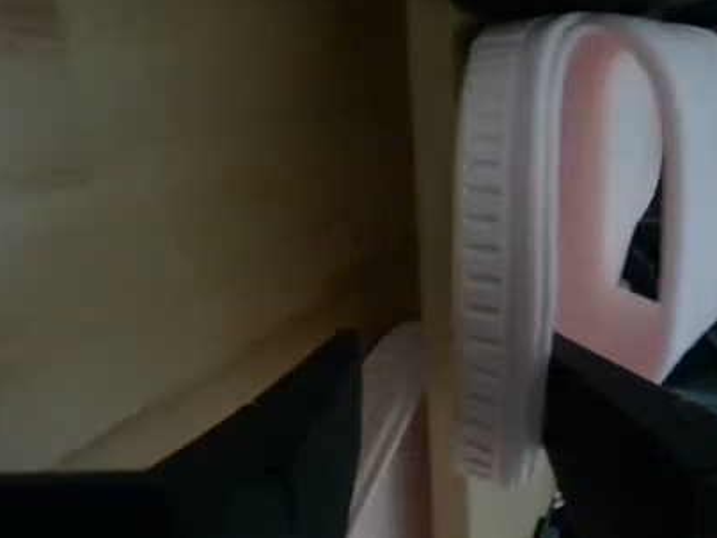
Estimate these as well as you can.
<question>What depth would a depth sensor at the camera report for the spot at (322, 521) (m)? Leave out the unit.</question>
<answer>0.073</answer>
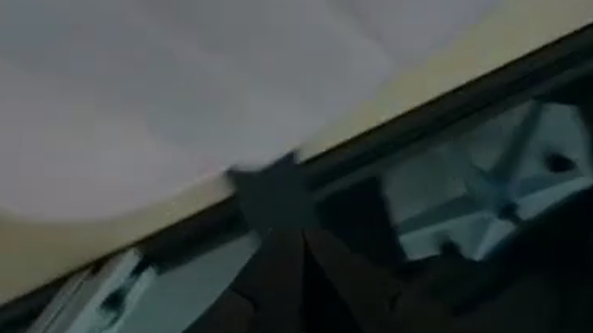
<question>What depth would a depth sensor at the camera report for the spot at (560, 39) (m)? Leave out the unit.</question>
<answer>0.222</answer>
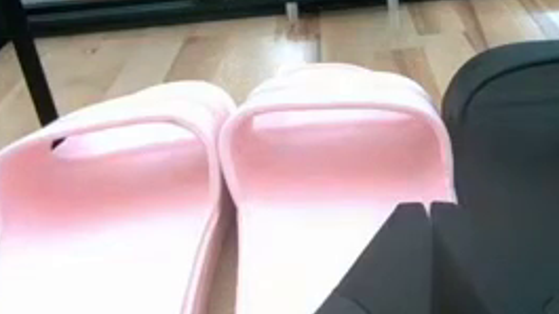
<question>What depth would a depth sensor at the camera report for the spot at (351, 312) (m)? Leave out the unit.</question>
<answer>0.070</answer>
